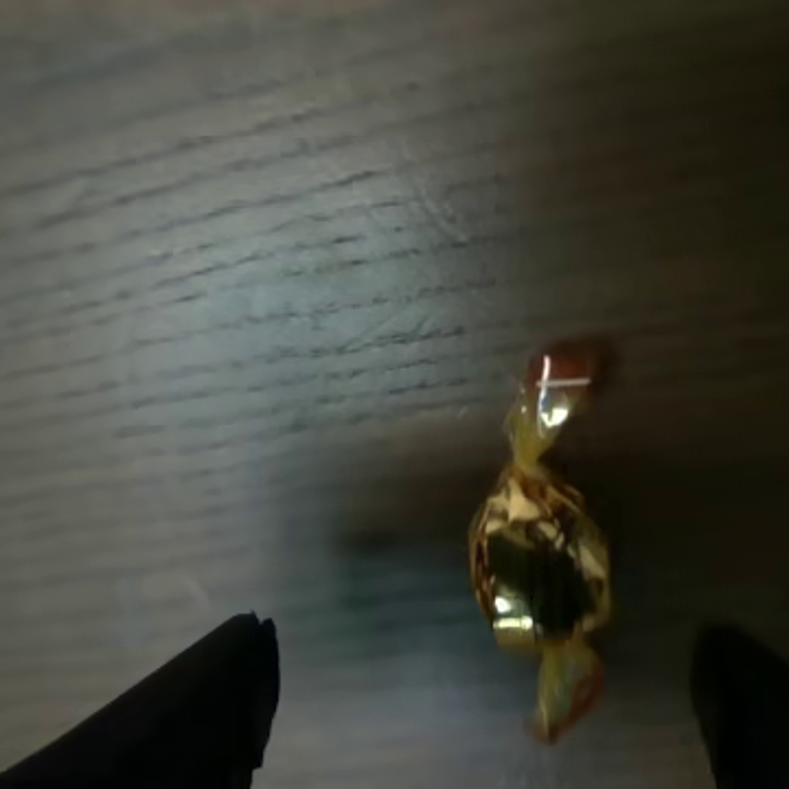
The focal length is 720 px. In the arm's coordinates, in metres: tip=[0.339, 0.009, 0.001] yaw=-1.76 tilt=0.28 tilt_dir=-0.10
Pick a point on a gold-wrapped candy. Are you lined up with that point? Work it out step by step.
Gold-wrapped candy: at (542, 546)
Spot straight below the gripper: (496, 613)
Error right in the image ≈ 0.005 m
Error up in the image ≈ 0.009 m
Image right, in the arm's axes = (cos(yaw), sin(yaw)) = (cos(-1.76), sin(-1.76)) = (-0.188, -0.982)
Image up, in the arm's axes = (-sin(yaw), cos(yaw)) = (0.982, -0.188)
Move = error right · image right + error up · image up = 0.005 · (-0.188, -0.982) + 0.009 · (0.982, -0.188) = (0.008, -0.007) m
Goal = tip + move = (0.339, 0.009) + (0.008, -0.007) = (0.347, 0.002) m
Length of the move = √(0.008² + (-0.007)²) = 0.011 m
Lined up (within 0.02 m)? 0.011 < 0.02, so yes
